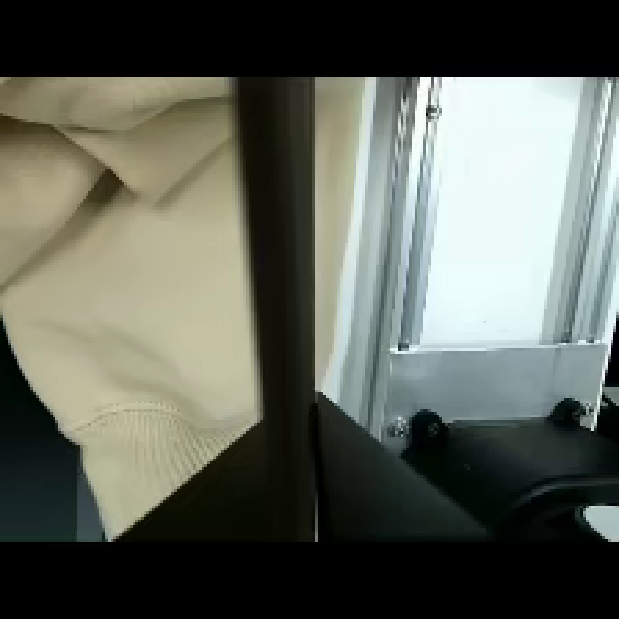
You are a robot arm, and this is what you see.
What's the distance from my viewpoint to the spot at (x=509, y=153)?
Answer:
~35.4 centimetres
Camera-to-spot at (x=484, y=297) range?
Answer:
~36.9 centimetres
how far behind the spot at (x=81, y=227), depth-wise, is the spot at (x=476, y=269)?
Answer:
~9.3 centimetres
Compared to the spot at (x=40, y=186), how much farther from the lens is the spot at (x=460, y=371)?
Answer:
~12.3 centimetres
